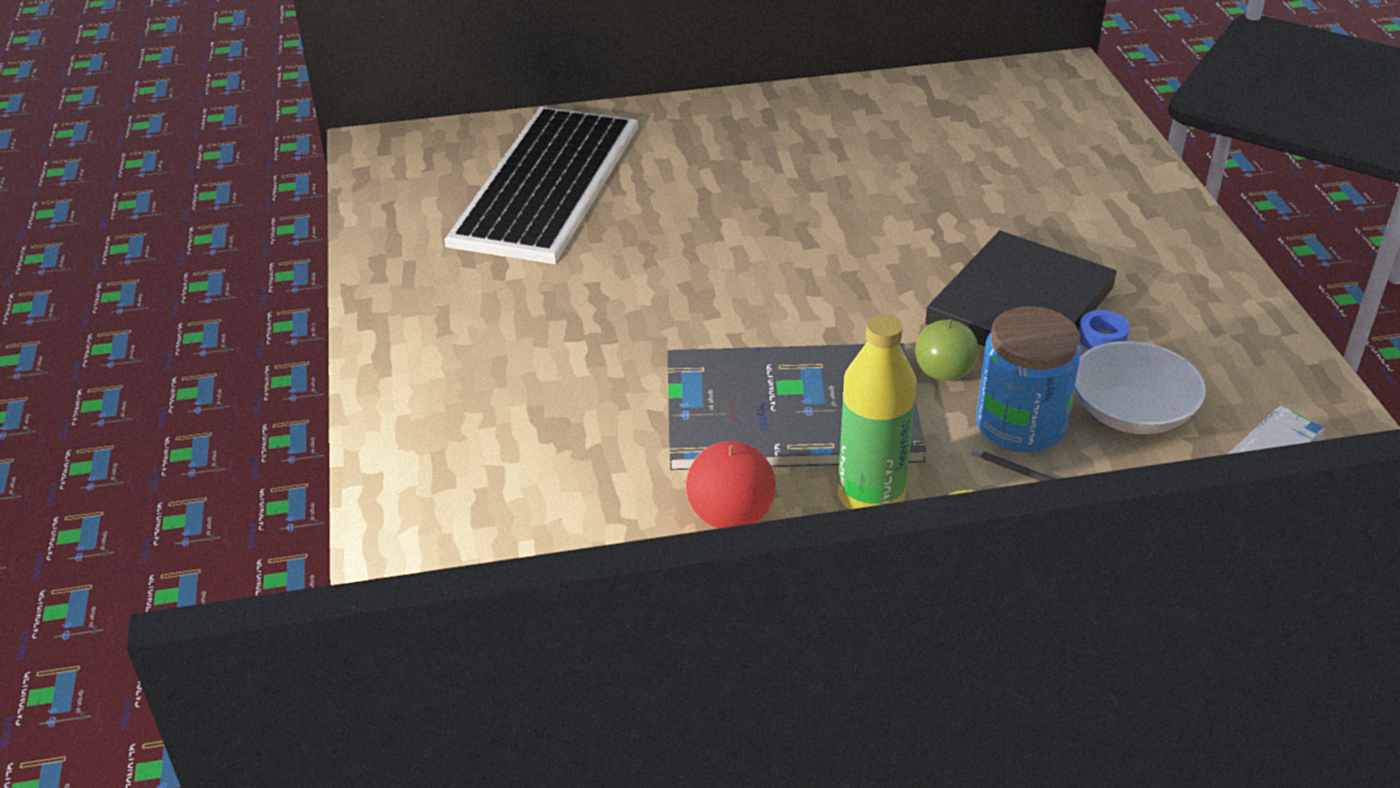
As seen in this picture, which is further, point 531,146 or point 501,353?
point 531,146

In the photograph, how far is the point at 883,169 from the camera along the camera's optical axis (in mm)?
1827

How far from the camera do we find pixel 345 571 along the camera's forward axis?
1.34 metres

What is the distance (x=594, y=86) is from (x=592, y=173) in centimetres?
20.2

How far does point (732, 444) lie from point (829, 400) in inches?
6.59

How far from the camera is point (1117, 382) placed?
4.953ft

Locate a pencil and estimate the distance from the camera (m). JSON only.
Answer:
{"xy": [1010, 465], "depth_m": 1.422}

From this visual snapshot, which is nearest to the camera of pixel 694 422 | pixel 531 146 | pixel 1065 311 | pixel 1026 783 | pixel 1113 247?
pixel 1026 783

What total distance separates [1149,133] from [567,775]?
4.474ft

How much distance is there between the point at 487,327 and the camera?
5.261ft

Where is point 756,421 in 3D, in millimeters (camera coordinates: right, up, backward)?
(54, -26, -1462)

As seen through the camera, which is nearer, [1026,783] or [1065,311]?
[1026,783]

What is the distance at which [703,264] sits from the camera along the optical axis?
66.30 inches

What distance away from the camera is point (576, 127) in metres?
1.88

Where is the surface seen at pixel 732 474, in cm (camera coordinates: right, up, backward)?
(2.8, -7.0, -132.6)

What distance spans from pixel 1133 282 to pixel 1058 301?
117 millimetres

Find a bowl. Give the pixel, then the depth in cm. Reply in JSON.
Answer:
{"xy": [1138, 387], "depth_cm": 150.7}

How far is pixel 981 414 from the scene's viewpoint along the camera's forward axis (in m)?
1.45

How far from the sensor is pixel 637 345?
1577 millimetres
